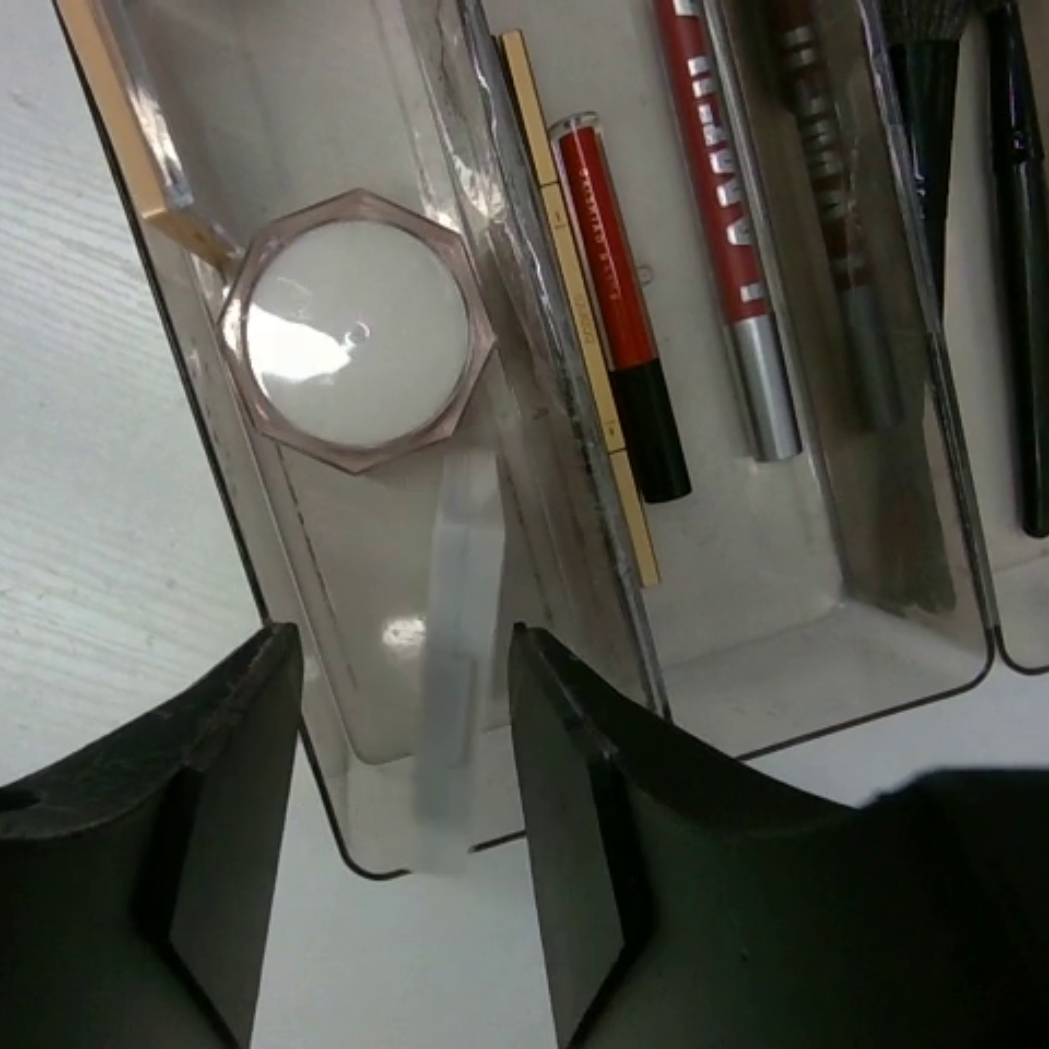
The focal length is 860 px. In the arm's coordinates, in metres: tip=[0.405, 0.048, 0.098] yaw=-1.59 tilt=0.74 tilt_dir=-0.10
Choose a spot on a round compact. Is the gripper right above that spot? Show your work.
Round compact: pixel (357, 333)
Going straight down, the gripper lands at: (381, 555)
Offset right in the picture: about -0.006 m
Offset up in the picture: about 0.059 m
Picture right, in the arm's axes = (cos(yaw), sin(yaw)) = (cos(-1.59), sin(-1.59)) = (-0.019, -1.000)
Picture up, in the arm's axes = (-sin(yaw), cos(yaw)) = (1.000, -0.019)
Move = offset right * picture right + offset up * picture up = -0.006 * (-0.019, -1.000) + 0.059 * (1.000, -0.019) = (0.059, 0.005) m
New position = tip + move = (0.405, 0.048) + (0.059, 0.005) = (0.464, 0.053) m
Distance to move = sqrt(0.059^2 + 0.005^2) = 0.059 m
Lined up (within 0.02 m)? 0.059 >= 0.02, so no
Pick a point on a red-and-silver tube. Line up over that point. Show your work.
Red-and-silver tube: pixel (702, 114)
Going straight down, the gripper lands at: (381, 555)
Offset right in the picture: about 0.083 m
Offset up in the picture: about 0.115 m
Picture right, in the arm's axes = (cos(yaw), sin(yaw)) = (cos(-1.59), sin(-1.59)) = (-0.019, -1.000)
Picture up, in the arm's axes = (-sin(yaw), cos(yaw)) = (1.000, -0.019)
Move = offset right * picture right + offset up * picture up = 0.083 * (-0.019, -1.000) + 0.115 * (1.000, -0.019) = (0.113, -0.085) m
New position = tip + move = (0.405, 0.048) + (0.113, -0.085) = (0.518, -0.037) m
Distance to move = sqrt(0.113^2 + (-0.085)^2) = 0.141 m
Lined up before moving (within 0.02 m)? 0.141 >= 0.02, so no
